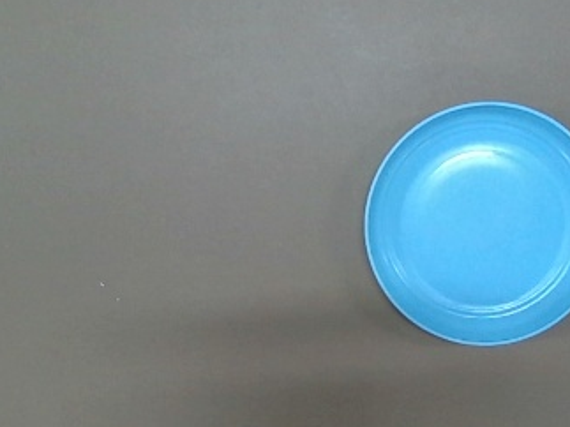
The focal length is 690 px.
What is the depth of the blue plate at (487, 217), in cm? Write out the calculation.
Actual size ≈ 19.6 cm
Edge pixels: (487, 103), (487, 344)
Size in pixels = 344 - 103 = 241 px
Depth = focal length * actual size / size in pixels = 690 * 19.6 / 241 = 56.1 cm
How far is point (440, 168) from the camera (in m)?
0.562
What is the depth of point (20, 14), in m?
0.561
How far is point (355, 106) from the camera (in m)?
0.566
